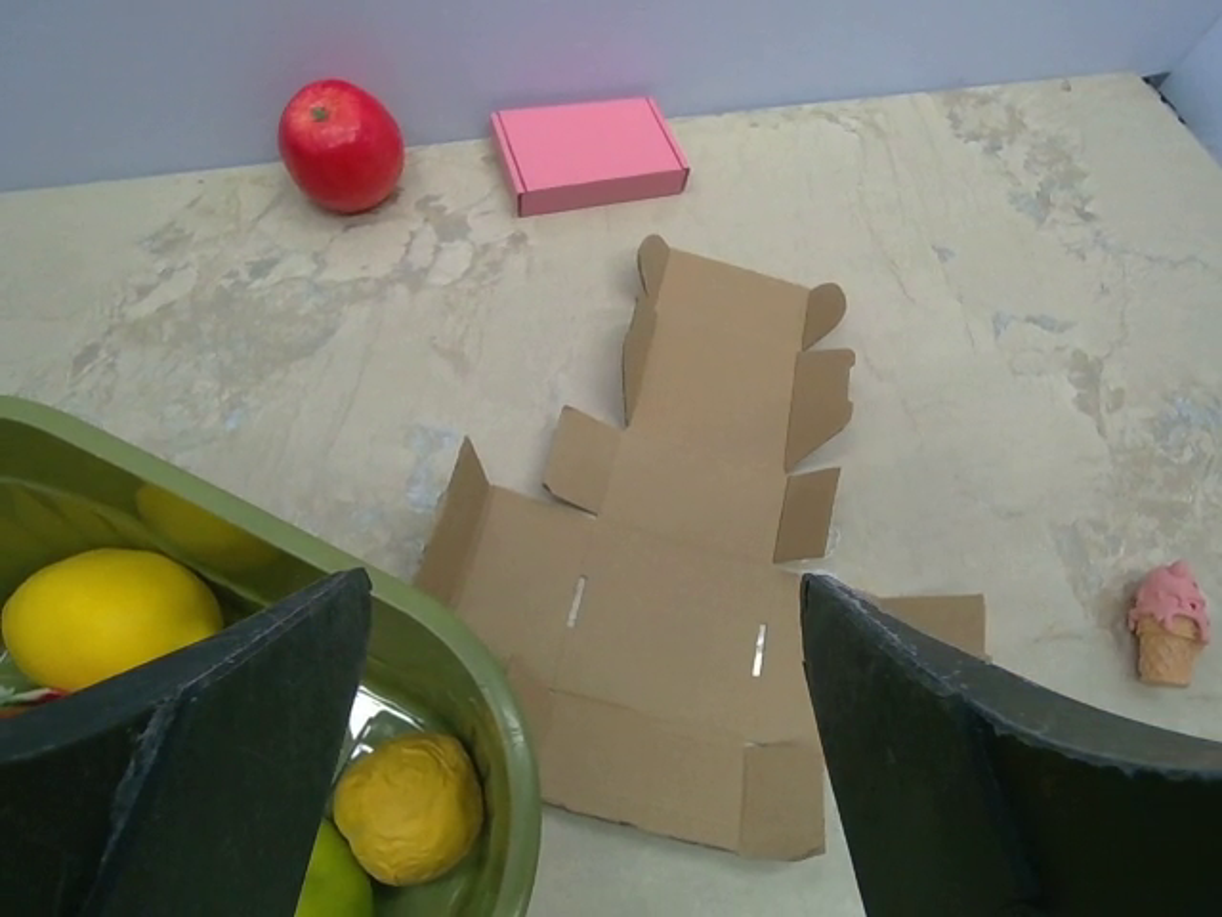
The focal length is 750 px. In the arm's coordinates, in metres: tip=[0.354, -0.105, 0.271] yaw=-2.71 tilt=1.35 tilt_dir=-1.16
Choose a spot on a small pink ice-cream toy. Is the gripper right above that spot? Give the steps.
Small pink ice-cream toy: at (1169, 619)
Where the gripper would land: (543, 759)
Error right in the image ~ 0.349 m
Error up in the image ~ 0.075 m
Image right, in the arm's axes = (cos(yaw), sin(yaw)) = (cos(-2.71), sin(-2.71)) = (-0.908, -0.418)
Image up, in the arm's axes = (-sin(yaw), cos(yaw)) = (0.418, -0.908)
Move = error right * image right + error up * image up = 0.349 * (-0.908, -0.418) + 0.075 * (0.418, -0.908) = (-0.286, -0.214) m
Target = tip + move = (0.354, -0.105) + (-0.286, -0.214) = (0.068, -0.319) m
Length of the move = sqrt((-0.286)**2 + (-0.214)**2) = 0.357 m
Lined up (within 0.02 m)? 0.357 >= 0.02, so no
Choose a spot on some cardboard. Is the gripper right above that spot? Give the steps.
Cardboard: at (634, 600)
Where the gripper would land: (543, 759)
Error right in the image ~ 0.046 m
Error up in the image ~ 0.083 m
Image right, in the arm's axes = (cos(yaw), sin(yaw)) = (cos(-2.71), sin(-2.71)) = (-0.908, -0.418)
Image up, in the arm's axes = (-sin(yaw), cos(yaw)) = (0.418, -0.908)
Move = error right * image right + error up * image up = 0.046 * (-0.908, -0.418) + 0.083 * (0.418, -0.908) = (-0.007, -0.095) m
Target = tip + move = (0.354, -0.105) + (-0.007, -0.095) = (0.347, -0.200) m
Length of the move = sqrt((-0.007)**2 + (-0.095)**2) = 0.095 m
Lined up (within 0.02 m)? 0.095 >= 0.02, so no
